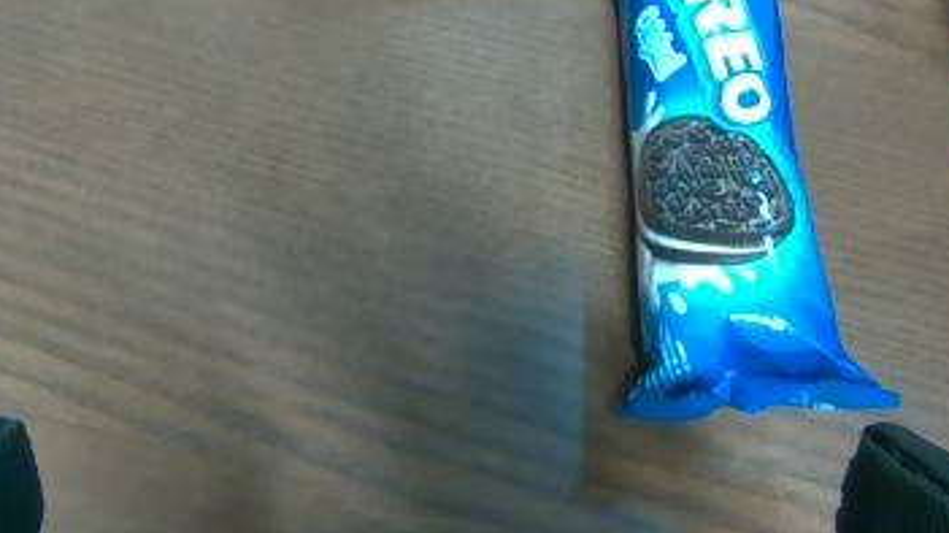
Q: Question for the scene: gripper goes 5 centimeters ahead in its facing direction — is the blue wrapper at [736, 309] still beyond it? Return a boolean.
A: true
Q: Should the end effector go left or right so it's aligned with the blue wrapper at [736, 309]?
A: right
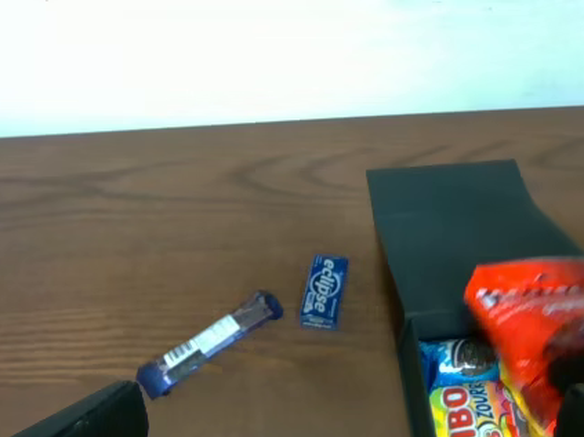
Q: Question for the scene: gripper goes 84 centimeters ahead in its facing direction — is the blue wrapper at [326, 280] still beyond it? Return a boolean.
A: false
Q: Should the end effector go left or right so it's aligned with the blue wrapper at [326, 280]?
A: left
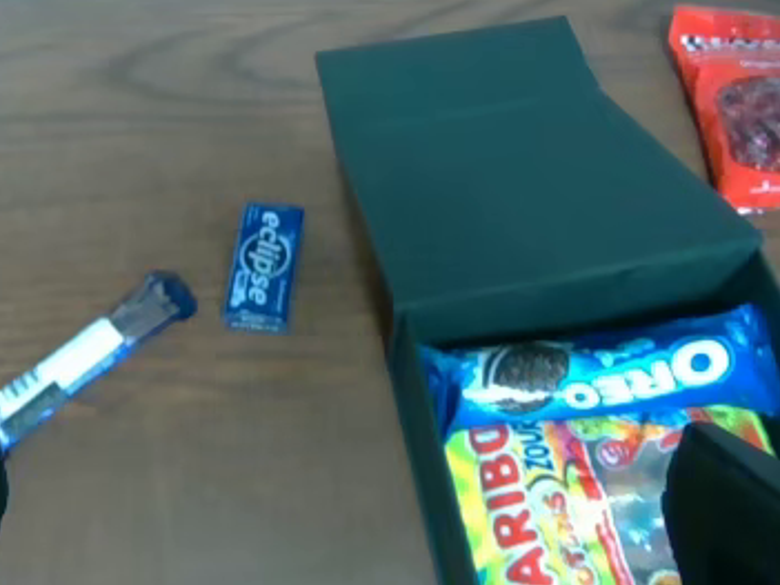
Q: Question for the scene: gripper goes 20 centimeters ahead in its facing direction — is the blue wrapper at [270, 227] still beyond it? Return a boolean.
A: true
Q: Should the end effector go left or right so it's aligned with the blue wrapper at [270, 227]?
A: left
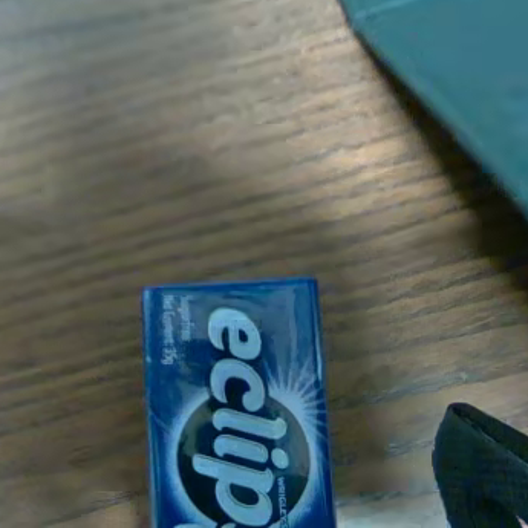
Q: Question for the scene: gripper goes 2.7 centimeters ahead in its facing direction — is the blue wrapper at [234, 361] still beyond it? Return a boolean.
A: false
